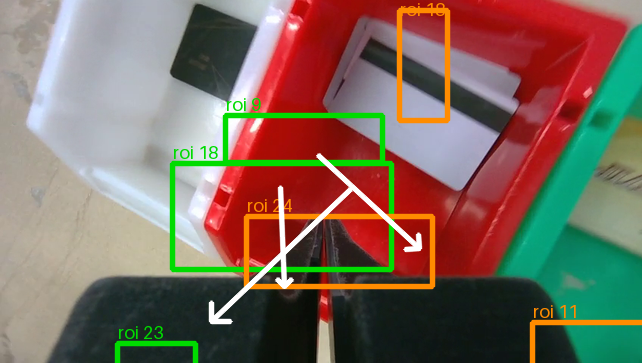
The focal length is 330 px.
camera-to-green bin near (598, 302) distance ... 18 cm
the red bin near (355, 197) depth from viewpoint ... 21 cm
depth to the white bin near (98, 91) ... 20 cm
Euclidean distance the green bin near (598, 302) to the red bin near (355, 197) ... 15 cm
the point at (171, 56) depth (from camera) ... 24 cm
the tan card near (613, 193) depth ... 17 cm
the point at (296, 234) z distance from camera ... 22 cm
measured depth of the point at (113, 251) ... 27 cm
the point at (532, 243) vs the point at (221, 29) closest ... The point at (532, 243)
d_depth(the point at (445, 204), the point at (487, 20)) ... 7 cm
